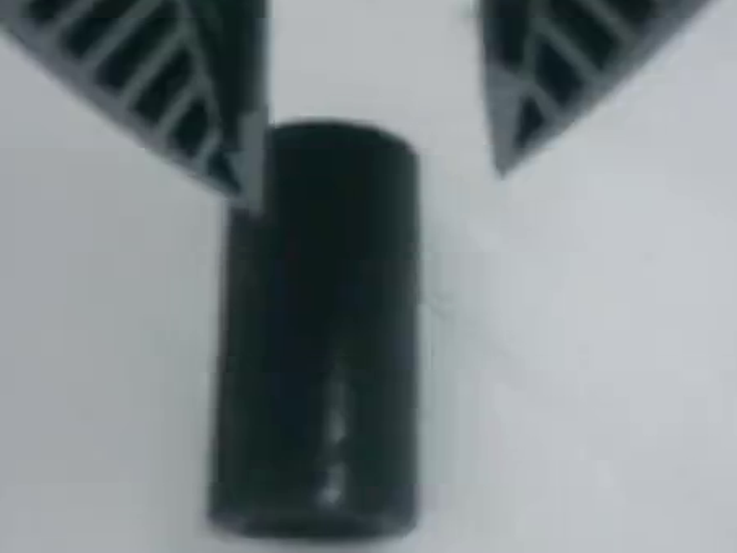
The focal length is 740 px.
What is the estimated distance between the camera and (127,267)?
0.153 m

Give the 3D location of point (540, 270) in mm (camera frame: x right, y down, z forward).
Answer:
(37, -1, 162)

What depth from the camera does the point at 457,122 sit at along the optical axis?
6.20 inches

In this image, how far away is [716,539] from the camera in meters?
0.179

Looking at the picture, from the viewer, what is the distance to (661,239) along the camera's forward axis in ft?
0.538

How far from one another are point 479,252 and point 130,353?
7.8cm

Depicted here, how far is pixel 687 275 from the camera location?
16.6 cm

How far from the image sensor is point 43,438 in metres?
0.157

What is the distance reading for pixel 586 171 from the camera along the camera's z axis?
160 mm

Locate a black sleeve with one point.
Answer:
(319, 343)

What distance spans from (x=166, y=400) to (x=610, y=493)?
104 millimetres

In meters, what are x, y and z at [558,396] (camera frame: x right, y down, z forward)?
(0.042, 0.027, 0.169)

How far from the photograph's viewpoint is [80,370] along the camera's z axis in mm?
156

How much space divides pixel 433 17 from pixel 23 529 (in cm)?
14.4

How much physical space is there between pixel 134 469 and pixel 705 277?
0.132 meters
